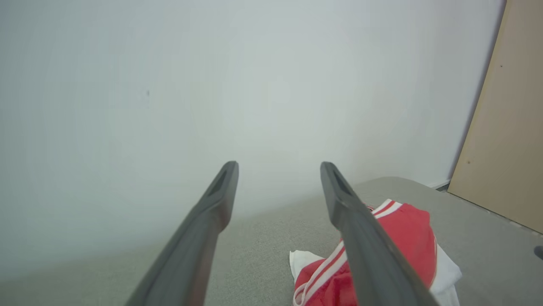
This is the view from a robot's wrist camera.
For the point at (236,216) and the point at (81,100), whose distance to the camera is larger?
the point at (236,216)

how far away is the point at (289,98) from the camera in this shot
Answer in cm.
about 55.9 centimeters

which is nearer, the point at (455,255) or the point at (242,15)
the point at (455,255)

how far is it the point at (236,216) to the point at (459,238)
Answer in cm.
about 51.9 centimeters

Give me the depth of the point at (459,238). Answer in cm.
about 39.1 centimeters

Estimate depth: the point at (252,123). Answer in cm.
about 53.4 centimeters

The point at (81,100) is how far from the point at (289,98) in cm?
about 45.3 centimeters

